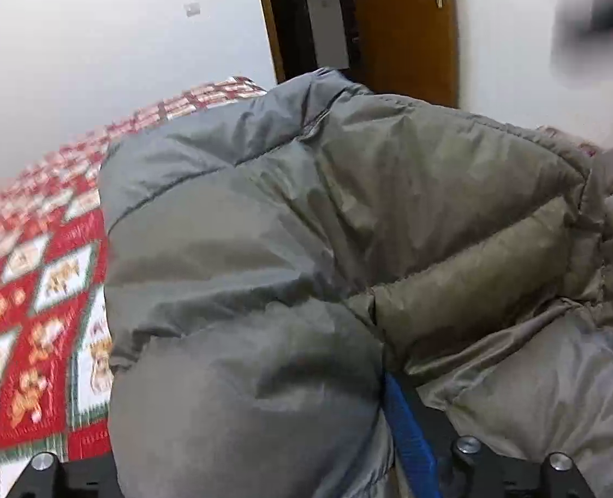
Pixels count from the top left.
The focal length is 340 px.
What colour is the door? The door is brown.
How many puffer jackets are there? Just one.
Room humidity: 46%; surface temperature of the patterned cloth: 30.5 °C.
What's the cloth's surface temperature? The patterned cloth's surface temperature is 30.5 °C.
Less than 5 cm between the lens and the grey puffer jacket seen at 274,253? nope
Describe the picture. A gripper is up close to a puffy quilted garment, with a patterned red and white cloth behind it and a doorway in the background.
